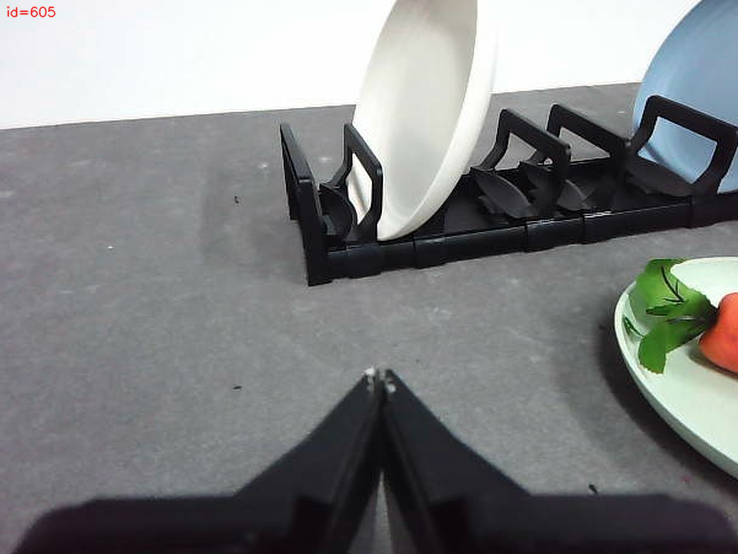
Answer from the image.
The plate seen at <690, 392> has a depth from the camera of 29.1 cm.
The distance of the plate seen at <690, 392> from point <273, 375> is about 22.3 cm.
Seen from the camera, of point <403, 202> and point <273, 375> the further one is point <403, 202>.
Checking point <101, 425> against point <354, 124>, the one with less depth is point <101, 425>.
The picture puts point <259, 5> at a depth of 67.9 cm.
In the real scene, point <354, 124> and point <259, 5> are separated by 31.3 cm, point to point.
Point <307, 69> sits 73.1 cm from the camera.
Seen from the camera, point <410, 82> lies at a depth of 43.9 cm.
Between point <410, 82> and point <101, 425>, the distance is 32.2 cm.
